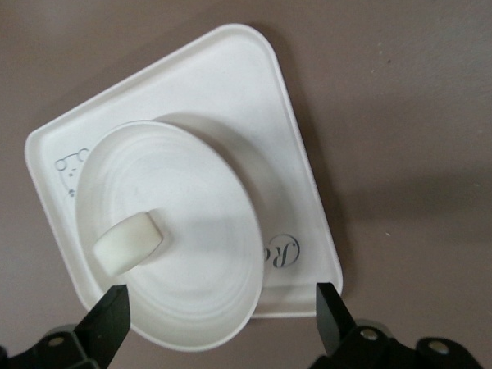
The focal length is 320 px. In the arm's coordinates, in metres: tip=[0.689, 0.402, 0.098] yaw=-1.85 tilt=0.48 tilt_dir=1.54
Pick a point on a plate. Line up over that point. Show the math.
Plate: at (195, 290)
Spot straight below the gripper: (283, 226)
Error right in the picture ~ -0.084 m
Error up in the picture ~ -0.078 m
Picture right, in the arm's axes = (cos(yaw), sin(yaw)) = (cos(-1.85), sin(-1.85)) = (-0.276, -0.961)
Picture up, in the arm's axes = (-sin(yaw), cos(yaw)) = (0.961, -0.276)
Move = error right * picture right + error up * picture up = -0.084 * (-0.276, -0.961) + (-0.078) * (0.961, -0.276) = (-0.052, 0.102) m
New position = tip + move = (0.689, 0.402) + (-0.052, 0.102) = (0.637, 0.504) m
Length of the move = sqrt((-0.052)**2 + 0.102**2) = 0.114 m
Lined up before moving (within 0.02 m)? 0.114 >= 0.02, so no
